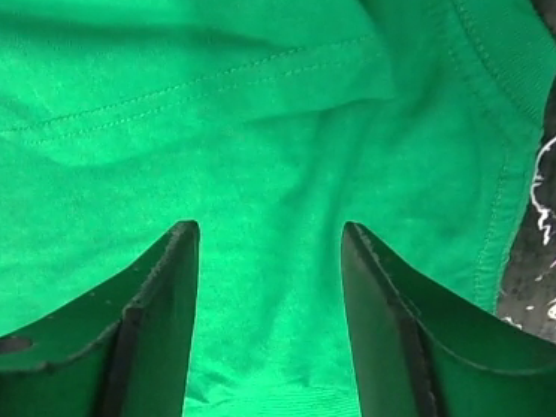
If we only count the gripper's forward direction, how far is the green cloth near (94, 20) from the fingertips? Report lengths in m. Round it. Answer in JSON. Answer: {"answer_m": 0.07}
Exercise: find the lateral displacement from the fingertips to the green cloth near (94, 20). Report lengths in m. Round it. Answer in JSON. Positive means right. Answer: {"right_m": -0.05}
